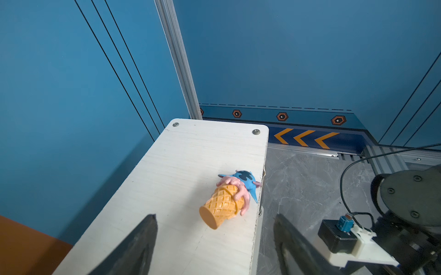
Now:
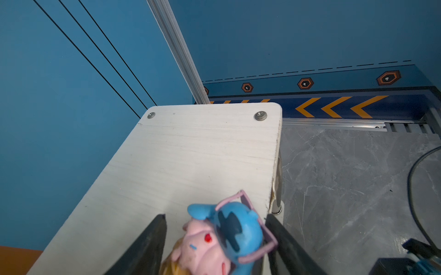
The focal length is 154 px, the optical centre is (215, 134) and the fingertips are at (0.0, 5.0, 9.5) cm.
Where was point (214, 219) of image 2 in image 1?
[236, 174]
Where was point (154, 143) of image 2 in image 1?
[181, 143]
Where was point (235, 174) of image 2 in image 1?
[242, 163]
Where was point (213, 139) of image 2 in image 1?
[226, 143]
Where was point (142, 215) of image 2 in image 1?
[181, 184]
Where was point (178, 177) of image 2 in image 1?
[204, 163]
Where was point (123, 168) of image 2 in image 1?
[159, 158]
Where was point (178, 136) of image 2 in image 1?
[200, 140]
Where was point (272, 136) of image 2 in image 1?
[263, 143]
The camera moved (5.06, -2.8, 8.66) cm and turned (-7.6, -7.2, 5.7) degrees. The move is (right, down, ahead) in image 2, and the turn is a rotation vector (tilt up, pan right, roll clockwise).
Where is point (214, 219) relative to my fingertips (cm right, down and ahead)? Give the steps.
Match in image 1: (236, 174)
Lens distortion: small
Without the rotation = (236, 174) rotated by (7.6, 7.2, -5.7) degrees = (258, 150)
Disparity in y = 150 − 219 = -69 px
Pixels from centre = 150 − 134 = 16 px
Depth = (focal length × move down − pixels from centre × move ahead) ÷ disparity = (154 × (-2.8) − 16 × 8.66) ÷ (-69) = (-431.2 − 138.56) ÷ (-69) = -569.76 ÷ (-69) = 8.3 cm
Right of the camera ≈ -0.1 cm
Down from the camera ≈ 4.2 cm
From the fingertips = (right, down, depth) − fingertips = (-0.1, 4.2, 8.3) − (0.0, 5.0, 9.5) = (-0.1, -0.8, -1.2) cm
Would the fingertips close on that exact spot? maybe
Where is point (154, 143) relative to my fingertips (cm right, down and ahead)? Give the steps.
Match in image 1: (181, 143)
Lens distortion: small
Without the rotation = (181, 143) rotated by (7.6, 7.2, -5.7) degrees = (201, 125)
Disparity in x = 201 − 154 = 47 px
Pixels from centre = 201 − 215 = -14 px
Depth = (focal length × move right − pixels from centre × move ahead) ÷ disparity = (154 × 5.06 − (-14) × 8.66) ÷ 47 = (779.24 − (-121.24)) ÷ 47 = 900.48 ÷ 47 = 19.2 cm
Right of the camera ≈ -7.7 cm
Down from the camera ≈ 1.0 cm
From the fingertips = (right, down, depth) − fingertips = (-7.7, 1.0, 19.2) − (0.0, 5.0, 9.5) = (-7.7, -4.0, 9.7) cm
Would the fingertips close on that exact spot? no
